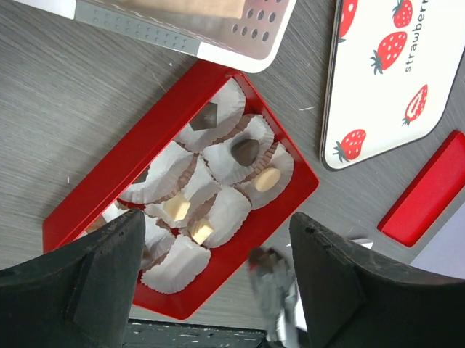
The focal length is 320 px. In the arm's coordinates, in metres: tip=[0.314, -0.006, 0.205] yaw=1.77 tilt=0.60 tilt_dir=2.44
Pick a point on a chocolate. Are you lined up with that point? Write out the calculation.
Chocolate: at (245, 148)
Spot straight below the gripper: (123, 108)
Offset right in the picture ≈ 0.124 m
Offset up in the picture ≈ -0.061 m
Picture right, in the arm's axes = (cos(yaw), sin(yaw)) = (cos(1.77), sin(1.77)) = (-0.198, 0.980)
Picture up, in the arm's axes = (-sin(yaw), cos(yaw)) = (-0.980, -0.198)
Move = offset right × picture right + offset up × picture up = 0.124 × (-0.198, 0.980) + (-0.061) × (-0.980, -0.198) = (0.035, 0.134) m
Target = tip + move = (0.314, -0.006) + (0.035, 0.134) = (0.349, 0.128) m
Length of the move = √(0.035² + 0.134²) = 0.138 m
Lined up (within 0.02 m)? 0.138 ≥ 0.02, so no
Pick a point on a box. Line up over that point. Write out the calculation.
Box: at (171, 114)
Spot straight below the gripper: (123, 108)
Offset right in the picture ≈ 0.034 m
Offset up in the picture ≈ -0.001 m
Picture right, in the arm's axes = (cos(yaw), sin(yaw)) = (cos(1.77), sin(1.77)) = (-0.198, 0.980)
Picture up, in the arm's axes = (-sin(yaw), cos(yaw)) = (-0.980, -0.198)
Move = offset right × picture right + offset up × picture up = 0.034 × (-0.198, 0.980) + (-0.001) × (-0.980, -0.198) = (-0.006, 0.034) m
Target = tip + move = (0.314, -0.006) + (-0.006, 0.034) = (0.308, 0.028) m
Length of the move = √((-0.006)² + 0.034²) = 0.035 m
Lined up already (within 0.02 m)? 0.035 ≥ 0.02, so no
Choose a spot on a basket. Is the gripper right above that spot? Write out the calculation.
Basket: at (252, 36)
Spot straight below the gripper: (123, 108)
Offset right in the picture ≈ 0.102 m
Offset up in the picture ≈ 0.062 m
Picture right, in the arm's axes = (cos(yaw), sin(yaw)) = (cos(1.77), sin(1.77)) = (-0.198, 0.980)
Picture up, in the arm's axes = (-sin(yaw), cos(yaw)) = (-0.980, -0.198)
Move = offset right × picture right + offset up × picture up = 0.102 × (-0.198, 0.980) + 0.062 × (-0.980, -0.198) = (-0.081, 0.088) m
Target = tip + move = (0.314, -0.006) + (-0.081, 0.088) = (0.233, 0.082) m
Length of the move = √((-0.081)² + 0.088²) = 0.120 m
Lined up (within 0.02 m)? 0.120 ≥ 0.02, so no
